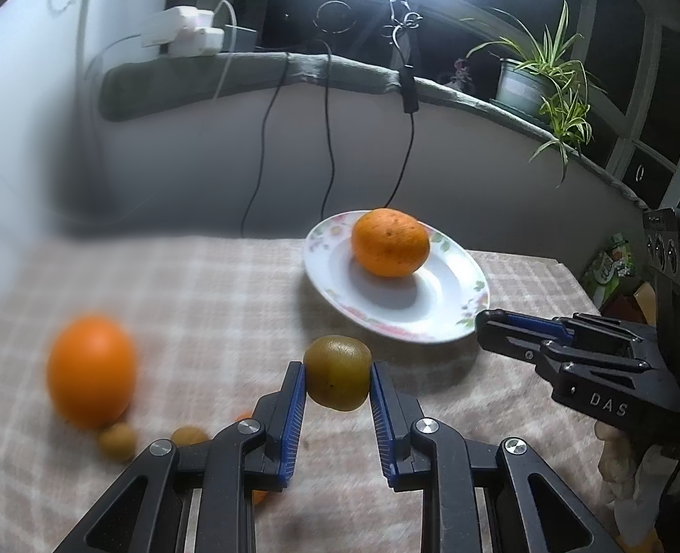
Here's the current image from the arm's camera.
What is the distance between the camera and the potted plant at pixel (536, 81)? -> 36.0 centimetres
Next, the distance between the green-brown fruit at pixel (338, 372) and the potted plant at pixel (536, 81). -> 59.1 centimetres
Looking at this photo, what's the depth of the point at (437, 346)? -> 23.8 centimetres
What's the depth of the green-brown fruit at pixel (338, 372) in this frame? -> 11.0 centimetres
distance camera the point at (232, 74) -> 29.5 centimetres
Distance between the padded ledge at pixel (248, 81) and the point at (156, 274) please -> 26.2 centimetres
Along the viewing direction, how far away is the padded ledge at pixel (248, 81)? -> 30.5 centimetres
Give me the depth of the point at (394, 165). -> 41.6 centimetres
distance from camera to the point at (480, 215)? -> 49.4 centimetres
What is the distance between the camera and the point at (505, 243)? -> 54.6 centimetres
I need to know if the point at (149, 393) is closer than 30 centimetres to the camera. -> Yes
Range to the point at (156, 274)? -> 23.9 centimetres
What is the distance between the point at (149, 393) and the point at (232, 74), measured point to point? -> 36.4 centimetres
